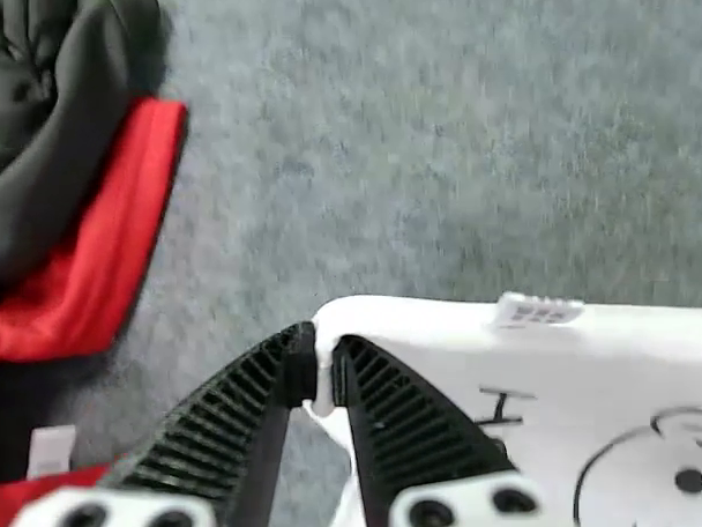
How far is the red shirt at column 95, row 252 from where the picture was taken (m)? Depth: 0.20 meters.
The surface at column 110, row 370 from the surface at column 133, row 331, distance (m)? Close to 0.02 meters.
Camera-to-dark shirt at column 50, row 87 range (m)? 0.19 meters or so.
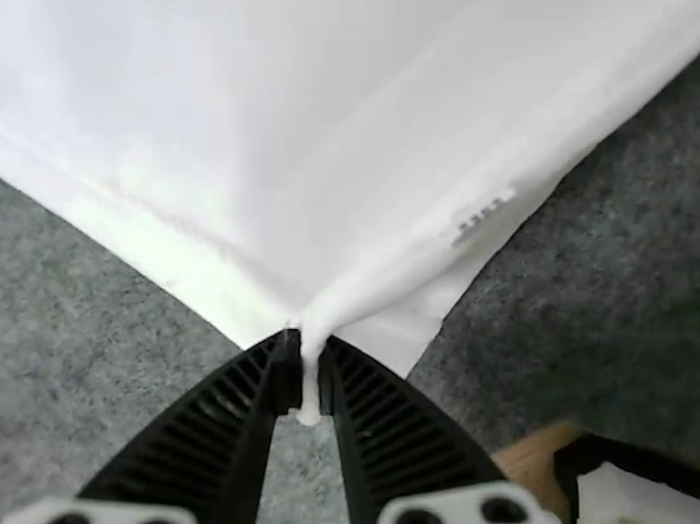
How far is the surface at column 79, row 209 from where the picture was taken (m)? Depth: 0.14 meters.
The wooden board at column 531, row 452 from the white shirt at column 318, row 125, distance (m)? Close to 0.10 meters.
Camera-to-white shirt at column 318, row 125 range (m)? 0.13 meters or so.
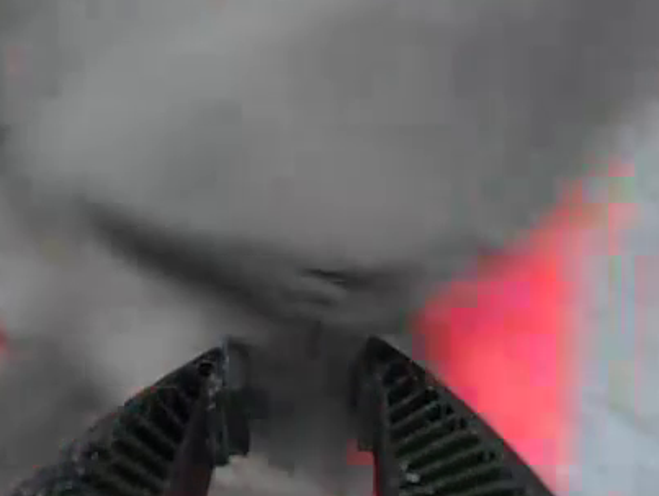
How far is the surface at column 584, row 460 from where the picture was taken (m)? Depth: 0.17 meters.
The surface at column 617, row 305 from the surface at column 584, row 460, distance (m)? Close to 0.04 meters.
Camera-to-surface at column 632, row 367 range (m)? 0.17 meters or so.
